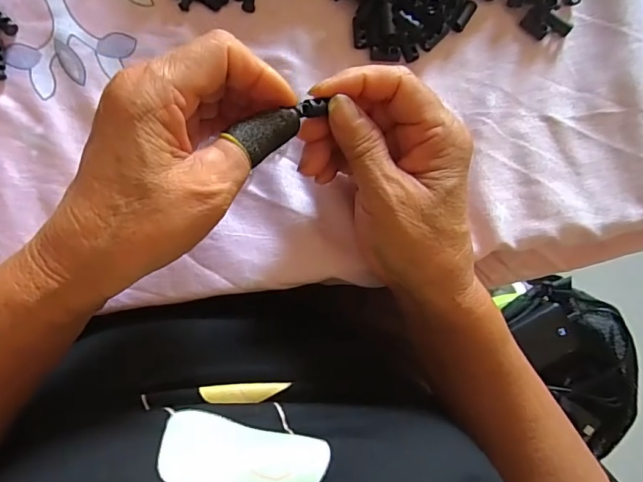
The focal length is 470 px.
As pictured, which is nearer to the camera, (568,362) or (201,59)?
(201,59)

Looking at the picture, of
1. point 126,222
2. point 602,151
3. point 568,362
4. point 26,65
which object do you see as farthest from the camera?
point 568,362

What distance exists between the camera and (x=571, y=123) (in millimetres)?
310

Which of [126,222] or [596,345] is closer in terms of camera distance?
[126,222]

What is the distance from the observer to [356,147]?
0.238 meters

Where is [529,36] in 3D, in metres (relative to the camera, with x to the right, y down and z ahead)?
(0.133, -0.132, 0.310)

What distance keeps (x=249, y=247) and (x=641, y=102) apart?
264mm

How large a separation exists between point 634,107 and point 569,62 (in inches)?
1.93

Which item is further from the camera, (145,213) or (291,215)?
(291,215)

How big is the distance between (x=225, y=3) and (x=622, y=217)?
0.288 metres

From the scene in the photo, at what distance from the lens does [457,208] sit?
0.239 metres

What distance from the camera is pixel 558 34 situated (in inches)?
12.27

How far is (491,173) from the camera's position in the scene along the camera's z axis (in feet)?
0.997

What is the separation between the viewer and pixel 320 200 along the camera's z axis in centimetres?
29.4

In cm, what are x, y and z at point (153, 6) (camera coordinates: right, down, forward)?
(-10.6, -14.8, 29.2)

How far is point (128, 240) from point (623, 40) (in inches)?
12.62

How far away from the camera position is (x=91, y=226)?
0.184 meters

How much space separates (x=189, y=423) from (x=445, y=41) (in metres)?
0.272

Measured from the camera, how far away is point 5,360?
20.1 cm

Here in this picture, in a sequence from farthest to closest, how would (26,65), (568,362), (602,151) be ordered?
(568,362), (602,151), (26,65)

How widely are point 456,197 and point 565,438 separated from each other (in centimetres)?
18.4

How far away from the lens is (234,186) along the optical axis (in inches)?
8.20

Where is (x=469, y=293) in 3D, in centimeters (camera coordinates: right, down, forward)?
(8.0, 2.8, 25.5)
